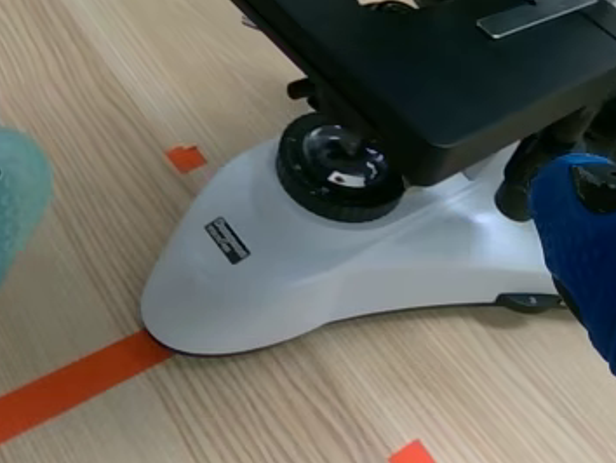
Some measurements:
Which is closer to the camera if you compare pixel (188,105) and pixel (371,348)? Reply in plain English.
Pixel (371,348).
Give the depth of pixel (237,225) relative to the camera. (in cm) Reply in plain English.
Around 31.2cm.
What distance is pixel (287,409) from the camera at? (in cm) Reply in plain English.
It's roughly 32.8cm from the lens.
Find out if pixel (514,239) is farther than 20cm from the camera
Yes.
